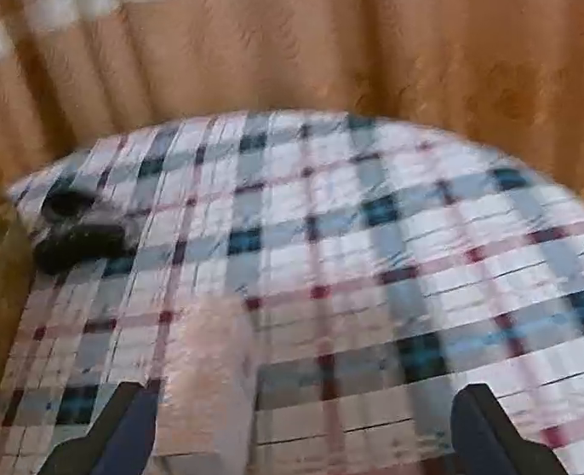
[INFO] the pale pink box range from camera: 174 mm
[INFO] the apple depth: No apple in view
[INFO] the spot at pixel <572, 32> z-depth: 494 mm
